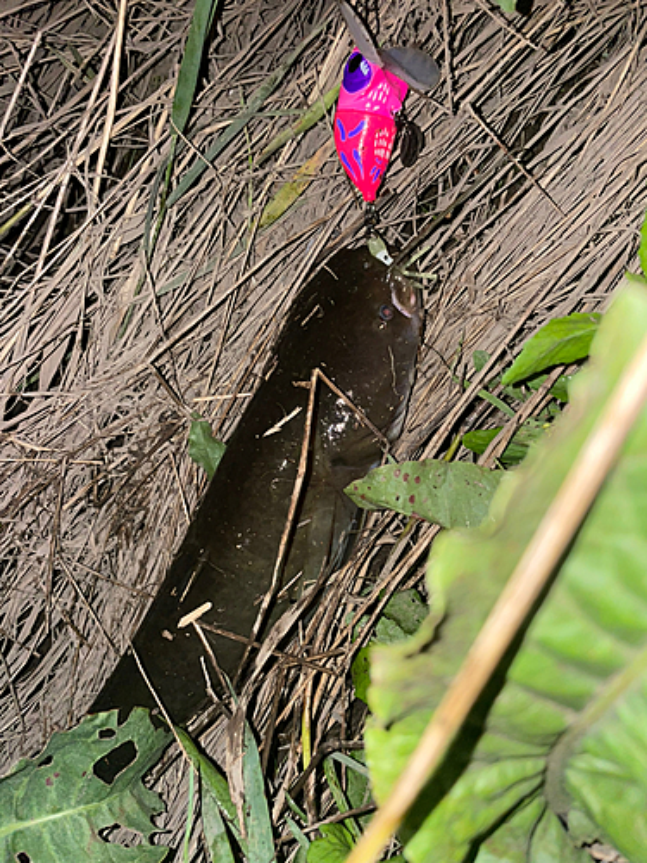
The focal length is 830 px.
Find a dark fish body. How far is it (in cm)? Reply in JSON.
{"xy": [264, 473], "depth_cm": 40.4}
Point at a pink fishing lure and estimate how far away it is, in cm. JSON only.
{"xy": [366, 121], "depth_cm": 37.8}
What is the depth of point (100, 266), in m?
0.46
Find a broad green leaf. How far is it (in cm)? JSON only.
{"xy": [430, 491], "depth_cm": 34.3}
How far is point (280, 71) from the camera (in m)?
0.42
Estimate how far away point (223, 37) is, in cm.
43.8
